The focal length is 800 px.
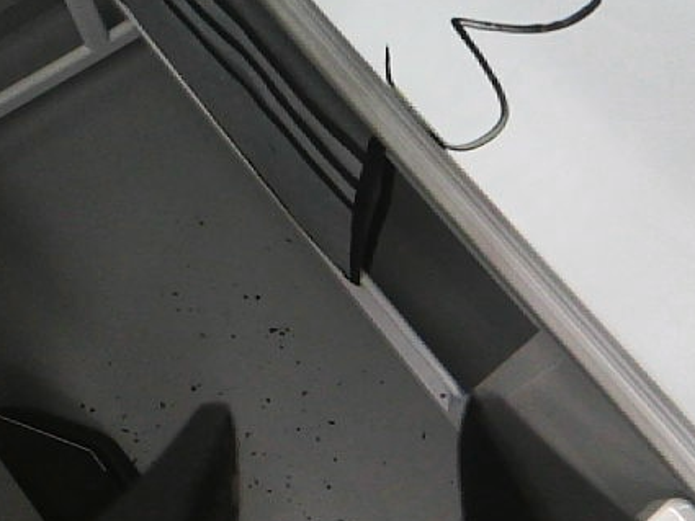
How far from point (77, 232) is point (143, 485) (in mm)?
1168

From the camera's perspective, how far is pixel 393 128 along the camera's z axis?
13.86 inches

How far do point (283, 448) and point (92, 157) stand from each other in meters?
0.528

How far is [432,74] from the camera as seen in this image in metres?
0.334

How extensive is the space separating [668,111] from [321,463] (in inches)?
35.33

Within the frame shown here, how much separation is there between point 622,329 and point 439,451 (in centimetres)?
83.3

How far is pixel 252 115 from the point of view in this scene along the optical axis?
0.640 metres

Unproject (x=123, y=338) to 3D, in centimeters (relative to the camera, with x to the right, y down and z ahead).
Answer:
(-31.8, 11.1, 114.7)

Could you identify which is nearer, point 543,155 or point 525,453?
point 525,453

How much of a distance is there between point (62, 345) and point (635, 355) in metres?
0.978

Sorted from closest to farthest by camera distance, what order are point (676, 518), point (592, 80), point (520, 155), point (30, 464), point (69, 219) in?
point (592, 80) < point (520, 155) < point (676, 518) < point (30, 464) < point (69, 219)

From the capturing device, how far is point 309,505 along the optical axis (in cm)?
108.3

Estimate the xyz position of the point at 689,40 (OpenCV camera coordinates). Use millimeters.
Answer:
(114, -74, 266)

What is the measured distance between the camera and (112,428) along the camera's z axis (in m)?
1.107

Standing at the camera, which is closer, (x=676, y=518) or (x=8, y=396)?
(x=676, y=518)

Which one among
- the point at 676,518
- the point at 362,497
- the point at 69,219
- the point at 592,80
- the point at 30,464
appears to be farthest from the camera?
the point at 69,219

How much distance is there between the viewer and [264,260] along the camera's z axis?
1.188 meters

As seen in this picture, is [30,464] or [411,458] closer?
[30,464]

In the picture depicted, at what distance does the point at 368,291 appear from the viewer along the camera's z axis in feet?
2.350

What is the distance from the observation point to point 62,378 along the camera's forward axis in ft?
3.700

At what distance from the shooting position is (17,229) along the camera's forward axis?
1192 millimetres

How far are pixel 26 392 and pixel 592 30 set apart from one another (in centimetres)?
102.3

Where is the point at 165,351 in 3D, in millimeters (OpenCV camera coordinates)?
(-257, 129, 1143)
